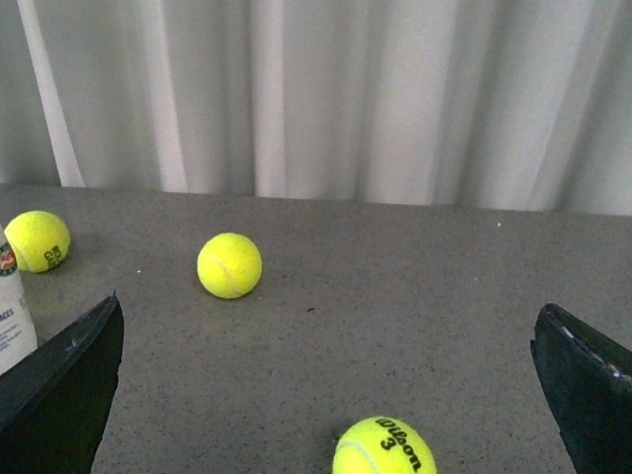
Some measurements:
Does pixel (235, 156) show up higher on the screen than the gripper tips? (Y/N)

Y.

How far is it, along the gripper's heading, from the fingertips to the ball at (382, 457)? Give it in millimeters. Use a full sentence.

Along where the gripper points, the separation between its tips and the ball at (382, 457) is 109 mm.

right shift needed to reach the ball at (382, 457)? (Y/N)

Y.

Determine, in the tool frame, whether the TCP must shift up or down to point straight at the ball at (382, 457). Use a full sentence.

In the gripper frame, pointing straight at the ball at (382, 457) requires the gripper to move down.

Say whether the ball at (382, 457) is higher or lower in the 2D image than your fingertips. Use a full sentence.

The ball at (382, 457) is lower in the 2D image.

